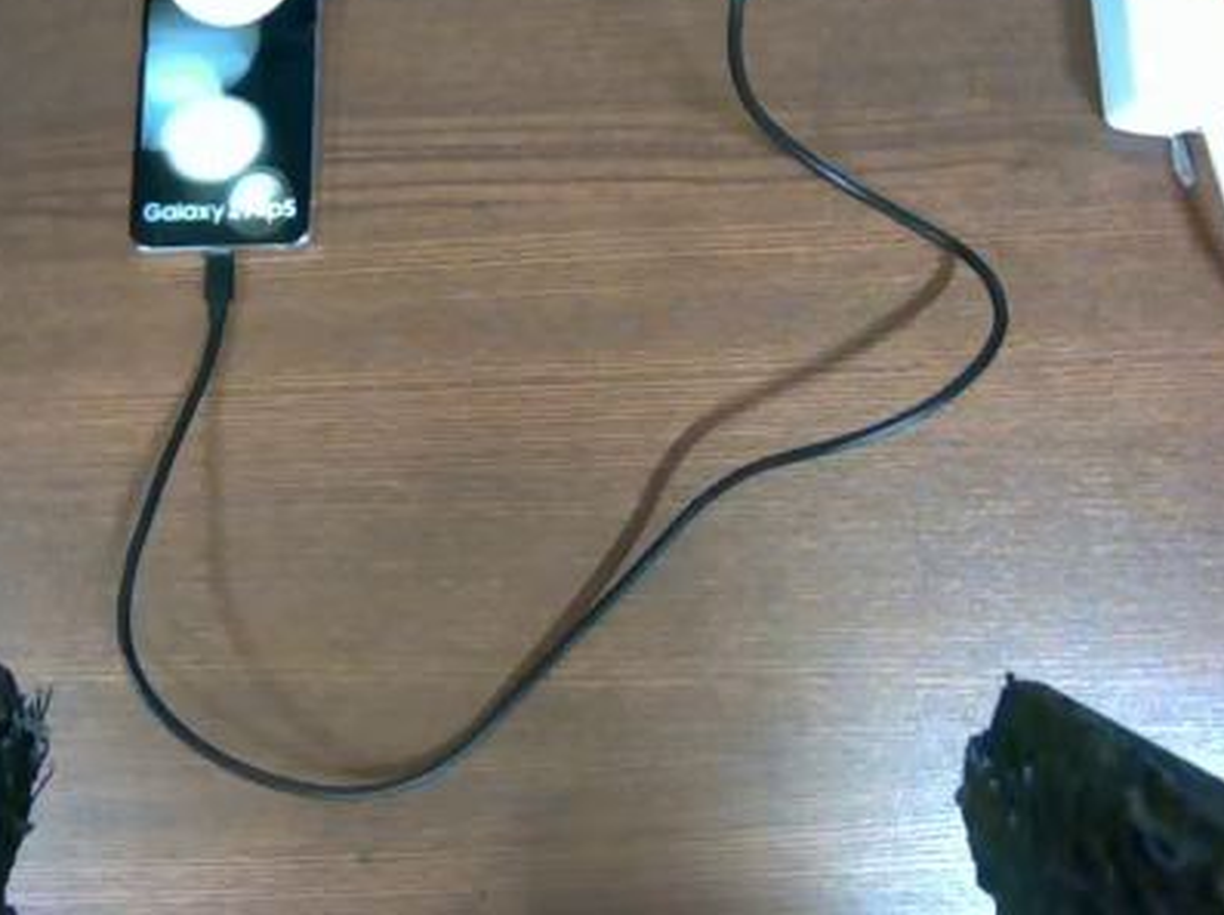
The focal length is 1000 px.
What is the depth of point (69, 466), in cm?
37.6
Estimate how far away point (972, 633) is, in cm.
34.3
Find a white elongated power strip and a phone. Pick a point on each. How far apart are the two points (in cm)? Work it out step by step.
White elongated power strip: at (1210, 32), depth ≈ 34.5 cm
Phone: at (229, 81), depth ≈ 38.9 cm
Offset across the image ≈ 35.3 cm
Depth offset = 38.9 - 34.5 = 4.4 cm
Total distance = √(offset across the image² + depth offset²) = √(35.3² + 4.4²) = 35.6 cm
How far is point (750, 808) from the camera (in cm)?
33.9
